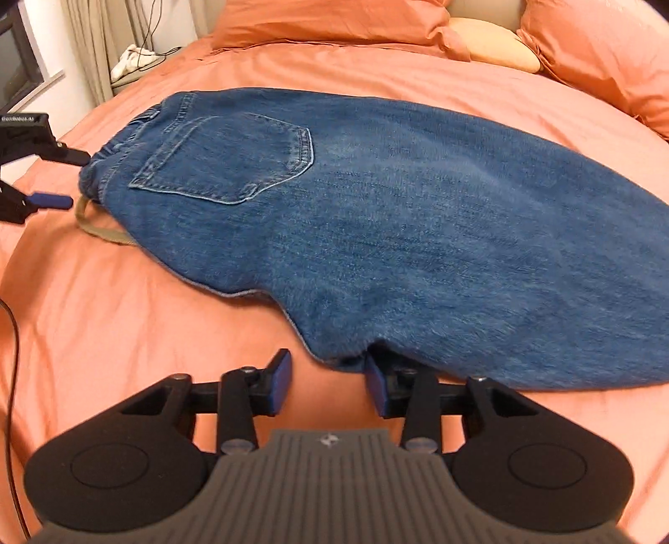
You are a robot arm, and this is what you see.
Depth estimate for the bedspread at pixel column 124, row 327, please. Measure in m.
About 0.170 m from the camera.
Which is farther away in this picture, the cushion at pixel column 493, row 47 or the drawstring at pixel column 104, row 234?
My answer is the cushion.
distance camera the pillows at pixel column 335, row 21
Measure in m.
Somewhere near 0.488 m.
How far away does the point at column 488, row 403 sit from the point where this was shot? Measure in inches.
Roughly 2.7 in.
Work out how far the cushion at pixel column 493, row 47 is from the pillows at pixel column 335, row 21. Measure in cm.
My estimate is 33.1 cm.
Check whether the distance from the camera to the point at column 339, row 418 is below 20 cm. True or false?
true
